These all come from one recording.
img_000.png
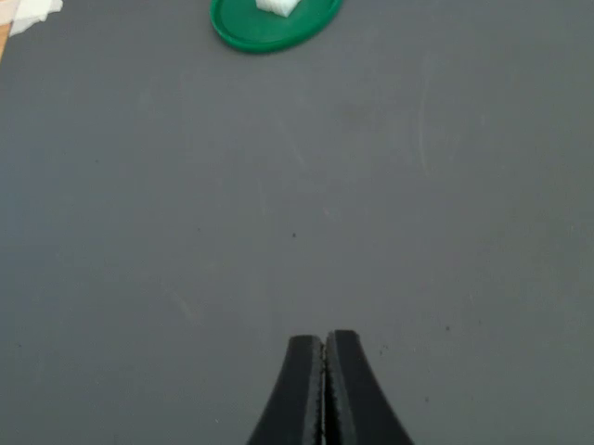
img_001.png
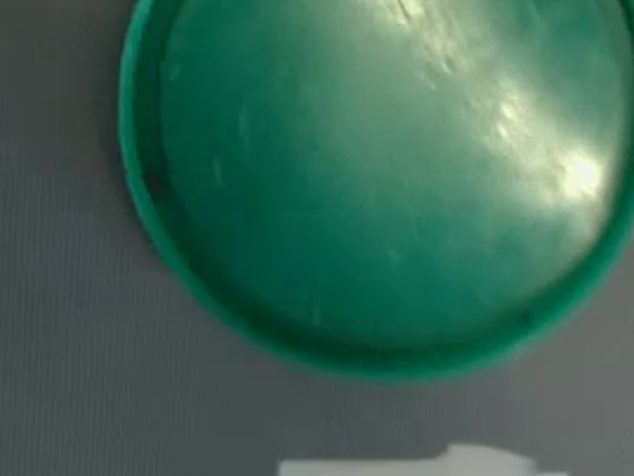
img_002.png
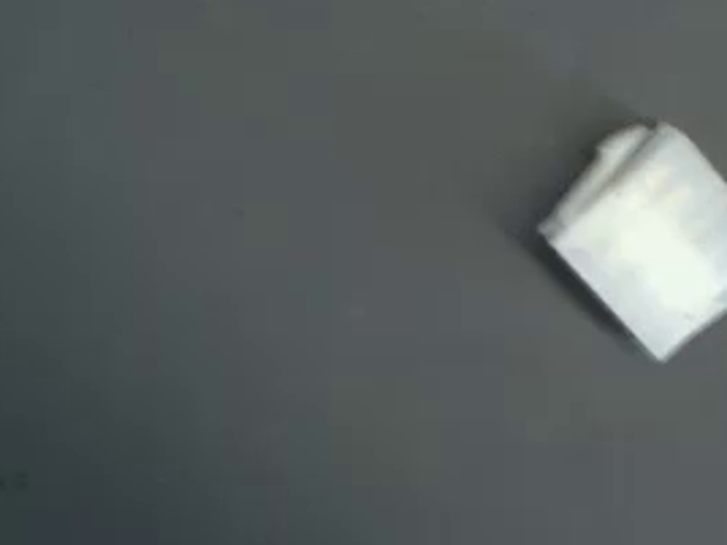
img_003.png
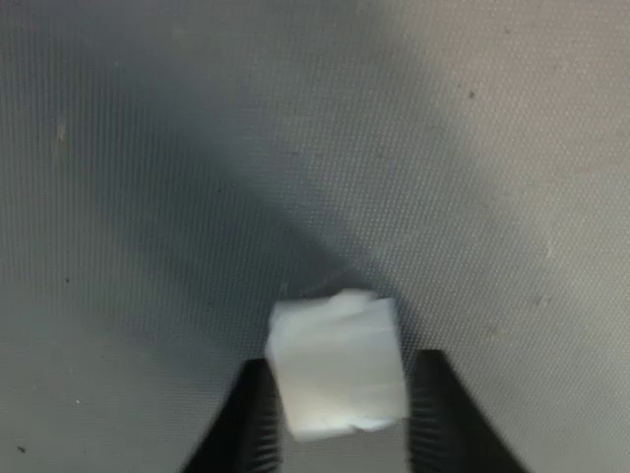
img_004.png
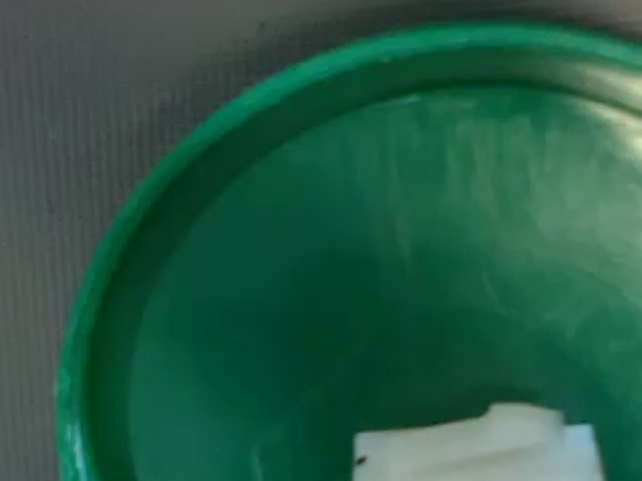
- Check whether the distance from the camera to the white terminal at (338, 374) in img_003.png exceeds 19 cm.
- No
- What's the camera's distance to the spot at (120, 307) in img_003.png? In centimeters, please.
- 12.3 cm
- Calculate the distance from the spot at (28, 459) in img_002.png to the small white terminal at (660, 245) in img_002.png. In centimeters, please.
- 9.6 cm
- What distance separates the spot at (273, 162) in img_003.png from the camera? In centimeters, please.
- 10.7 cm
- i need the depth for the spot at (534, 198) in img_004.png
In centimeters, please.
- 11.9 cm
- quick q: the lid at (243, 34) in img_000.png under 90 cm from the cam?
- Yes
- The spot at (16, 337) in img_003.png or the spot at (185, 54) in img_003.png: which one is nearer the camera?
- The spot at (185, 54) in img_003.png
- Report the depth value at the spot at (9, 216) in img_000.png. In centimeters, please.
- 33.8 cm
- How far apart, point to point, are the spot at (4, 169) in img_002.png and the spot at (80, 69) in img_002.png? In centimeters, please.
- 1.7 cm
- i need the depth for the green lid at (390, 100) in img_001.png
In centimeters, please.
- 23.1 cm
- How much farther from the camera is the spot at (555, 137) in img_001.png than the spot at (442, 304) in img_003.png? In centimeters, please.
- 11.2 cm
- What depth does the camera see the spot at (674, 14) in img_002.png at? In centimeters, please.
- 23.7 cm
